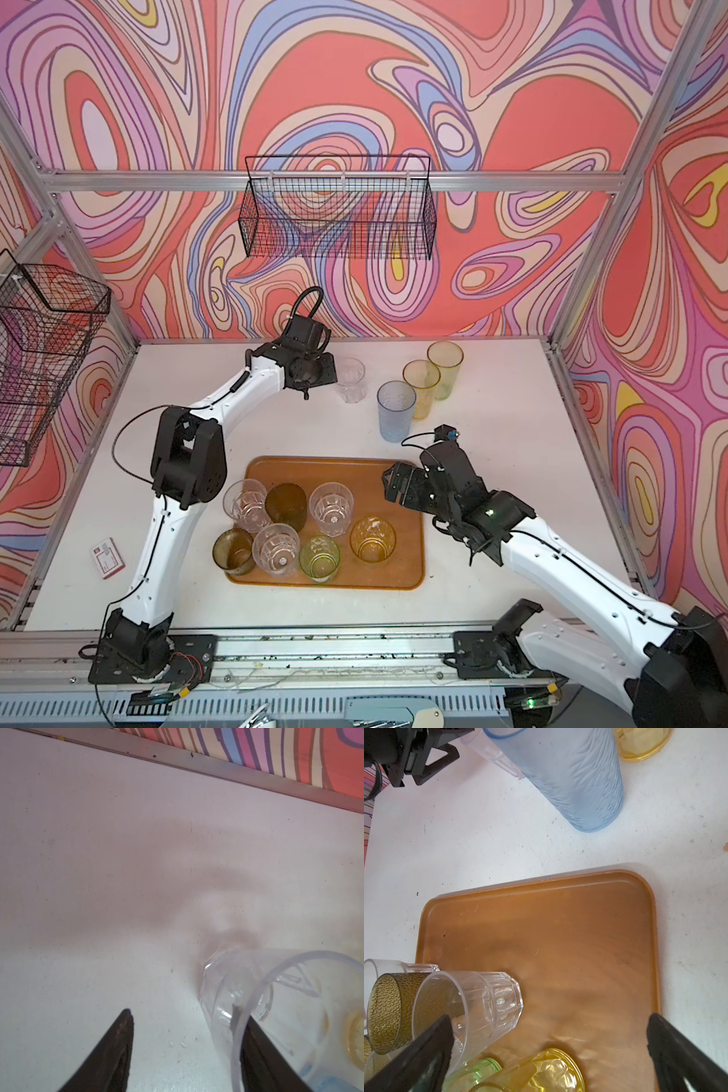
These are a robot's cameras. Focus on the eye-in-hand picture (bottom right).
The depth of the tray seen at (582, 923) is 0.225 m.
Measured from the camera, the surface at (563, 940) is 0.234 m away.
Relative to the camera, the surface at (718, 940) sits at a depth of 0.167 m.
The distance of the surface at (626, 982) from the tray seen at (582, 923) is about 0.070 m.
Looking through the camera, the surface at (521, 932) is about 0.266 m away.
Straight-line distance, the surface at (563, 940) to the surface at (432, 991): 0.147 m.
